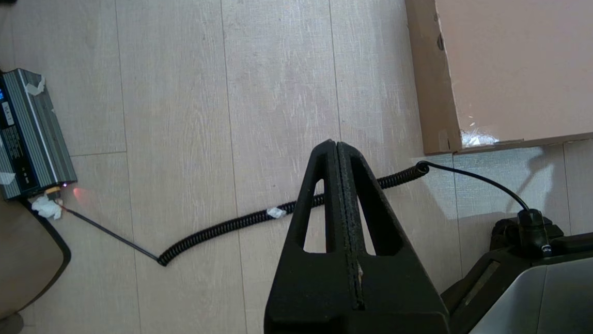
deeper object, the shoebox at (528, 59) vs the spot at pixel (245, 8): the spot at pixel (245, 8)
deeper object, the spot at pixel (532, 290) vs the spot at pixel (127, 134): the spot at pixel (127, 134)
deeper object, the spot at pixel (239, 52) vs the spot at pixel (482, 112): the spot at pixel (239, 52)
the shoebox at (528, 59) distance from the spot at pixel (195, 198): 61.1 cm
